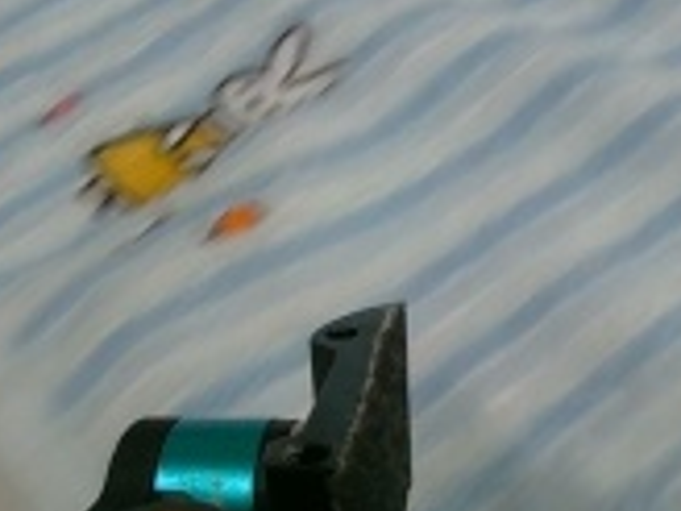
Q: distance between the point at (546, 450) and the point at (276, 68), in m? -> 0.11 metres
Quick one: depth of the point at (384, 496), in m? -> 0.09 metres
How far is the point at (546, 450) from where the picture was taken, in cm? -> 14 centimetres
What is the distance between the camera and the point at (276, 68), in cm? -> 21 centimetres
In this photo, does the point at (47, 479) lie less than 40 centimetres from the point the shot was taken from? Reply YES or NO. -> YES
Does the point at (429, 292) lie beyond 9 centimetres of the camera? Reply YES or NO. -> YES
